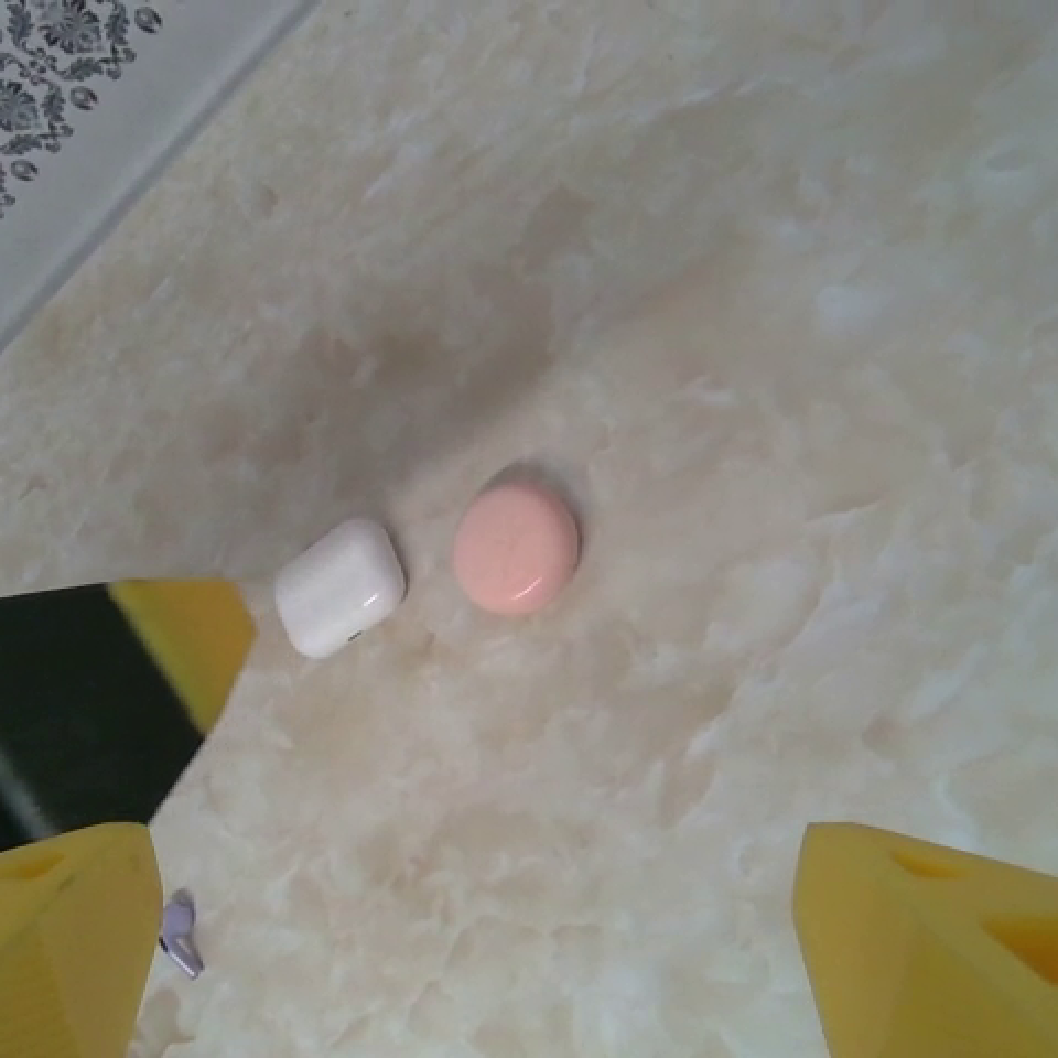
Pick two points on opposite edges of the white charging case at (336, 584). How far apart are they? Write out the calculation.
Real size ≈ 4.3 cm
Edges: (311, 546), (366, 629)
Size in the image = √((366 - 311)² + (629 - 546)²) = 100 px
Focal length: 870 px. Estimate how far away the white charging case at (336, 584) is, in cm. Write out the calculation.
Distance = focal length · real size / size in the image = 870 · 4.3 / 100 = 37.4 cm
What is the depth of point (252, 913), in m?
0.371
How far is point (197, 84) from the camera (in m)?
0.509
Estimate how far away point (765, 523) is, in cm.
28.6
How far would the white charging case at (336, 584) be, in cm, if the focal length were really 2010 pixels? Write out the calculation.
Distance = focal length · real size / size in the image = 2010 · 4.3 / 100 = 86.4 cm
